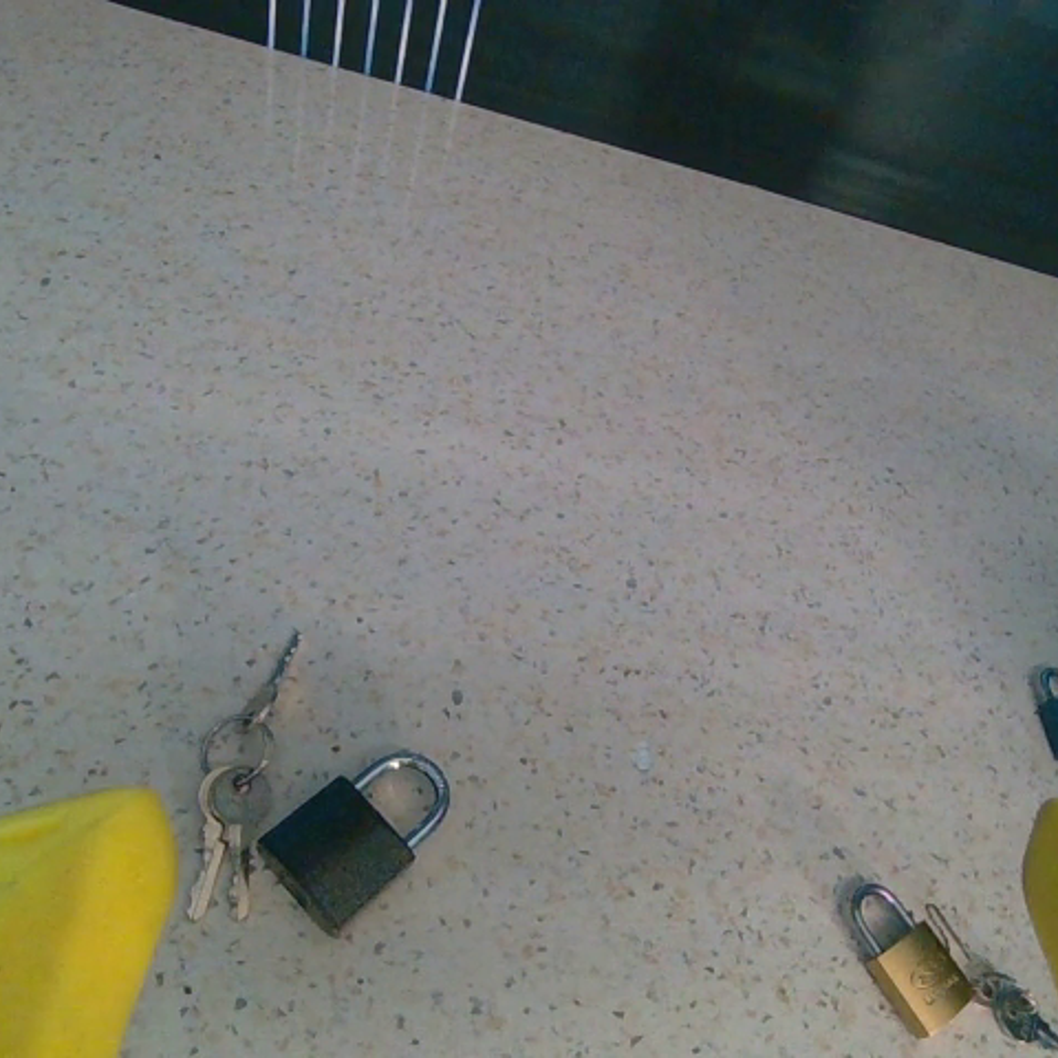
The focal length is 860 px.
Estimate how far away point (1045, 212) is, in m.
0.605
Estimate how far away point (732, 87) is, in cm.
53.0
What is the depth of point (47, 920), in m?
0.075
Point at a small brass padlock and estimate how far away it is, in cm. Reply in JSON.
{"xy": [915, 970], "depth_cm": 25.6}
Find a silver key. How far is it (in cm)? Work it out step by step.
Position in the image: (239, 794)
Opposite edges: (240, 768), (240, 920)
Span in pixels = 920 − 768 = 152 px
Real span ≈ 3.9 cm
Depth = focal length × real span / span in pixels = 860 × 3.9 / 152 = 22.1 cm
